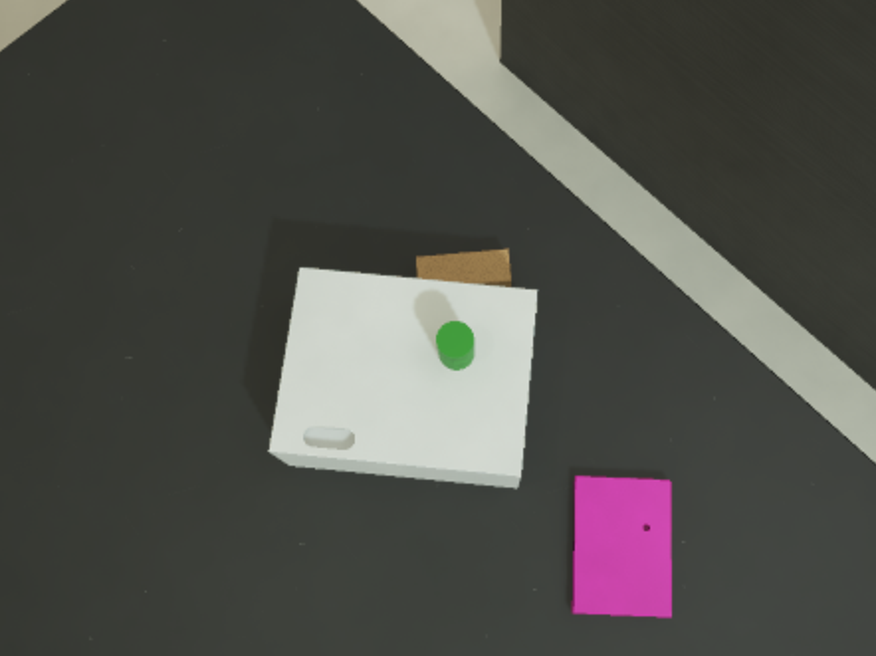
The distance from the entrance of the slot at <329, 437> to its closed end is 8 mm.
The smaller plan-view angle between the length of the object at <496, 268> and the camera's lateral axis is 5°.
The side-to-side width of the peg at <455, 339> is 22 mm.
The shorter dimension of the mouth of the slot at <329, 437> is 12 mm.
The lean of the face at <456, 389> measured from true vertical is 90°.
